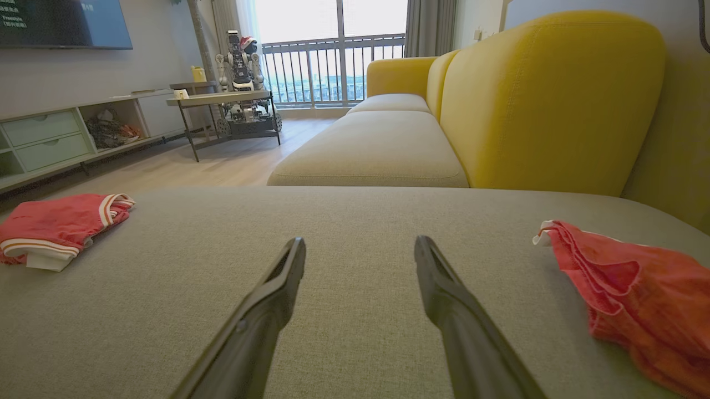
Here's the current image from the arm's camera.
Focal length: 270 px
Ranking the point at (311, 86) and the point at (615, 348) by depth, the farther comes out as the point at (311, 86).
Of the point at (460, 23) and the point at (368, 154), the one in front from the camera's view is the point at (368, 154).
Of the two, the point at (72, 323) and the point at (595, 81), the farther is the point at (595, 81).
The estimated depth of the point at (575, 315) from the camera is 23.9 centimetres.
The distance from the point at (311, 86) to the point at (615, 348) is 436.3 centimetres.
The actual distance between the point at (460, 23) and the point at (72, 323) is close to 359.3 centimetres.
